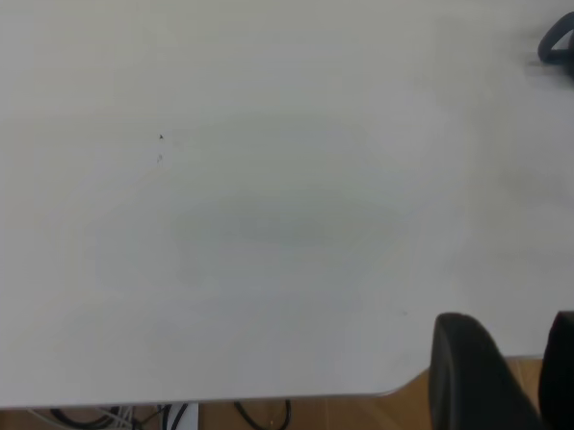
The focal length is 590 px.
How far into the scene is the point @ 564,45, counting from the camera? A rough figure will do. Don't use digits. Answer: Twenty-three inches
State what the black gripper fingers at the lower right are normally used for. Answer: They are normally used for grasping and holding objects.
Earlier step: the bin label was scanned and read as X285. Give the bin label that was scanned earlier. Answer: X285
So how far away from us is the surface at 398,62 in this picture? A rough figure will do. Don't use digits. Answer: Twenty-three inches
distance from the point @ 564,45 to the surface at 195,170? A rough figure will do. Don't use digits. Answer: Fifteen inches
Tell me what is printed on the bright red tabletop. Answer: The tabletop is whitish rather than red, and no printing is visible on it.
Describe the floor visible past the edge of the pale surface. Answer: Brown, wood-like floor with cables
